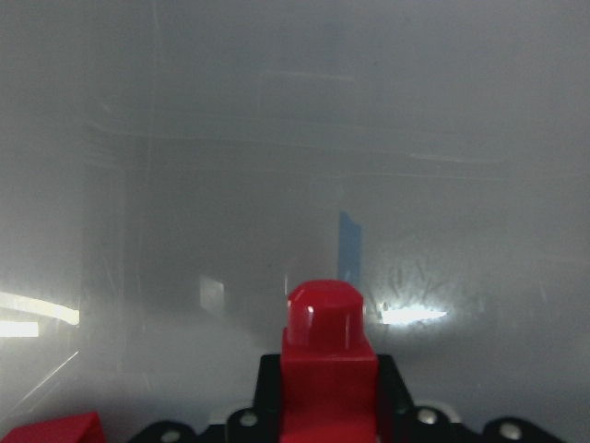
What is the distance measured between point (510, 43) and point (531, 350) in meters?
0.14

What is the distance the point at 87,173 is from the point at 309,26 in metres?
0.11

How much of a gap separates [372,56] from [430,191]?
0.202 feet

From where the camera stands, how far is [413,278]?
18.7 centimetres

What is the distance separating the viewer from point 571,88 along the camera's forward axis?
0.18m

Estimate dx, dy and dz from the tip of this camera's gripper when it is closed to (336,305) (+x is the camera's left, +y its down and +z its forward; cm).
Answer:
(-0.1, -2.9, -1.0)

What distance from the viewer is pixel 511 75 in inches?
7.13

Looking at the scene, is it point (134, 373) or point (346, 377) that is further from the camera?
point (134, 373)

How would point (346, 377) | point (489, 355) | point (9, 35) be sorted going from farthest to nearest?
1. point (489, 355)
2. point (9, 35)
3. point (346, 377)

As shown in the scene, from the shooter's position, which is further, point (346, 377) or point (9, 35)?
point (9, 35)

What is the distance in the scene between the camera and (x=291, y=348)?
0.15 meters

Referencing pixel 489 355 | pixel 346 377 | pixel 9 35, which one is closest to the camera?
pixel 346 377

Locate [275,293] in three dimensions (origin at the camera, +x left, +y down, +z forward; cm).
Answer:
(1.0, 3.1, 18.4)

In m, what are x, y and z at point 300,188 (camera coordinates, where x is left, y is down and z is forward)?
(-0.001, -0.014, 0.180)

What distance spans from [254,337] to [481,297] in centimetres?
10.2

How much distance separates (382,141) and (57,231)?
0.459 feet

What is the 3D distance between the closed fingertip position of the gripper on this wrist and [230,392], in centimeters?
5.2

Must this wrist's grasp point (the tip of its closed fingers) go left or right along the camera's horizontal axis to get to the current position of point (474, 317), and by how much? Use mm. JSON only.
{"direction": "right", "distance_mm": 66}

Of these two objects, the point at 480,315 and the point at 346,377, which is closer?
the point at 346,377

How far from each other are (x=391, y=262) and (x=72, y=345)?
140 mm

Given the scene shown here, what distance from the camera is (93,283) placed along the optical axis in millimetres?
178

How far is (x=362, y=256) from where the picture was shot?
184 mm

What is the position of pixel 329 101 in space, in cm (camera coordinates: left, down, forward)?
(-1.3, -5.0, 17.8)

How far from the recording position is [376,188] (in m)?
0.18

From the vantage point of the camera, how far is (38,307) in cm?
17.8

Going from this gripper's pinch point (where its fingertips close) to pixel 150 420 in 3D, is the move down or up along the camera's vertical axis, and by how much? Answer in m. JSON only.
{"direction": "down", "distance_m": 0.028}

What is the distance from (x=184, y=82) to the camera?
17.3cm
